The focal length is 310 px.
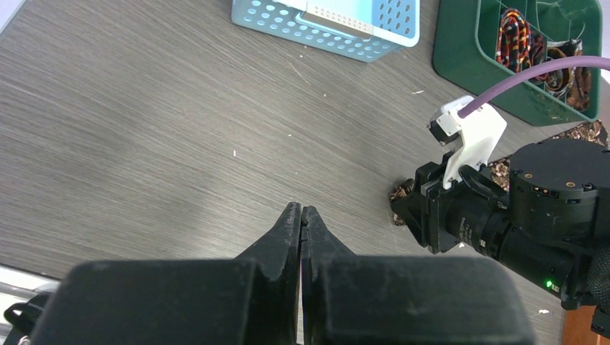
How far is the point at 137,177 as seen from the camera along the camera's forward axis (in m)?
0.296

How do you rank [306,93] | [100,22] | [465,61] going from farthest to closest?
[465,61], [306,93], [100,22]

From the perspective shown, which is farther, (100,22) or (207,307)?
(100,22)

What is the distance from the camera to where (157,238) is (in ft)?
0.983

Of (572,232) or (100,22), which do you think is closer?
(572,232)

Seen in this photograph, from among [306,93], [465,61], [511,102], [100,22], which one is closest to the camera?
[100,22]

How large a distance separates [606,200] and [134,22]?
408mm

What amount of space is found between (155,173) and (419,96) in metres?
0.369

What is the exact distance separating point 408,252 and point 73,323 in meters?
0.439

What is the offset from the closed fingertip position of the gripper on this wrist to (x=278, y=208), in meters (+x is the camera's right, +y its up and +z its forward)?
(-0.027, -0.020, 0.204)

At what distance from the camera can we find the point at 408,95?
17.71 inches

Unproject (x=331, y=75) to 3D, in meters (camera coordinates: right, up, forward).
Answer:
(0.034, 0.126, 0.397)

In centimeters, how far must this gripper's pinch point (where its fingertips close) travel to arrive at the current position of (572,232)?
19.1

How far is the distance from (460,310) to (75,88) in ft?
1.149

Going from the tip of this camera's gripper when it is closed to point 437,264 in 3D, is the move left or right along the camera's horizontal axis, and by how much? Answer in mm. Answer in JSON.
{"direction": "right", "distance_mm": 17}

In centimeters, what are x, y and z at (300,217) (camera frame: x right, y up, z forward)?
(-0.2, -1.7, 12.5)

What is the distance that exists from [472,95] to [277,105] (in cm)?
34.2

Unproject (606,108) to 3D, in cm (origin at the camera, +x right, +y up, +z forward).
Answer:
(68.0, 14.8, 69.3)

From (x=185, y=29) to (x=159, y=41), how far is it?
3.0 centimetres

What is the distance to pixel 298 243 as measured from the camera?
0.096 meters

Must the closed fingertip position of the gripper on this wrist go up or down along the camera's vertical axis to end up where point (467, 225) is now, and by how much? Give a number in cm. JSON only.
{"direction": "down", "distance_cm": 2.8}

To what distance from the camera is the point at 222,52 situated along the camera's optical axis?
0.342 metres

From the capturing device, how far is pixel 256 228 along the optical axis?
34.1 centimetres

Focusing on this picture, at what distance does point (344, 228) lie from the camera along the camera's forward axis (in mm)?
386

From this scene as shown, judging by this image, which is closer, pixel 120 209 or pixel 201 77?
pixel 120 209

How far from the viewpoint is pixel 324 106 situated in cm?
39.0

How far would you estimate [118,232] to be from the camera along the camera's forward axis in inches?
11.28
